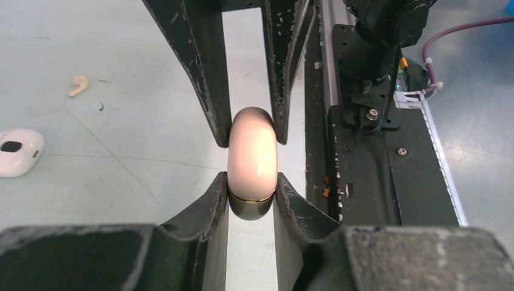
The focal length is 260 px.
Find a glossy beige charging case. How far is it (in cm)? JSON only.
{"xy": [253, 151], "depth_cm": 11.2}
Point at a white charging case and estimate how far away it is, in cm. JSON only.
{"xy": [18, 151], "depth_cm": 25.6}
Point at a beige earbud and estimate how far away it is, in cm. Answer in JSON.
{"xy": [82, 83], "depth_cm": 33.2}
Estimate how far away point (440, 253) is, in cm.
3.3
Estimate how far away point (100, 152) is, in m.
0.286
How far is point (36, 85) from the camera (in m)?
0.334
